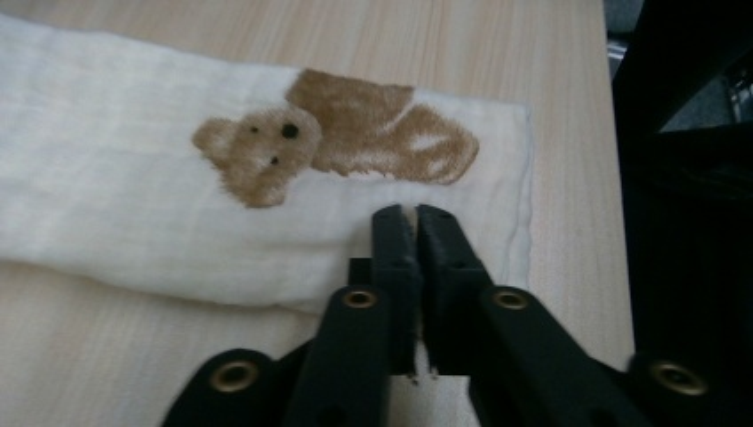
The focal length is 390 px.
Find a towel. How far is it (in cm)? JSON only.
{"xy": [203, 171], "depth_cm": 10.5}
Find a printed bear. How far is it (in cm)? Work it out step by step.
Position in the image: (352, 128)
Edges: (200, 148), (445, 118)
Apparent size = sqrt((445 - 200)^2 + (148 - 118)^2) = 247 px
Physical size: about 7.5 cm
Depth = focal length * physical size / apparent size = 390 * 7.5 / 247 = 11.8 cm
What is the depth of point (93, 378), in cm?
9.9
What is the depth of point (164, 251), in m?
0.093
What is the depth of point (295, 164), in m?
0.109
